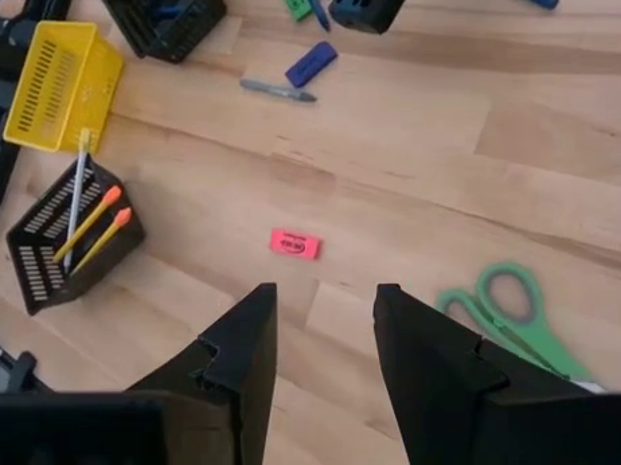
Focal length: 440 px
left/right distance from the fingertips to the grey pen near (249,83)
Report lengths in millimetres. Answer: It's 52 mm to the left.
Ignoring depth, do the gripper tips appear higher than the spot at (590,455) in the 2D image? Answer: Yes.
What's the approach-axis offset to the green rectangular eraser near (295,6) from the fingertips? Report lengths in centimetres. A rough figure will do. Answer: 38 cm ahead.
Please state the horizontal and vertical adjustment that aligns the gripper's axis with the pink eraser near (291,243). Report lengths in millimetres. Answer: To center the pink eraser near (291,243) on the tool axis, the gripper moves 9 mm to the left and 98 mm down.
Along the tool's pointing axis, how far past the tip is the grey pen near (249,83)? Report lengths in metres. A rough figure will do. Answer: About 0.37 m, forward only.
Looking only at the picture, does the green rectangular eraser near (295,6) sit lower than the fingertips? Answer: No.
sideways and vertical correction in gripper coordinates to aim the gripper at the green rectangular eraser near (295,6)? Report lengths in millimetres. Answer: Move 5 mm to the left and 108 mm up.
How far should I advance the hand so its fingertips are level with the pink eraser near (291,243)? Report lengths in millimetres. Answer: Roughly 268 mm ahead of the tips.
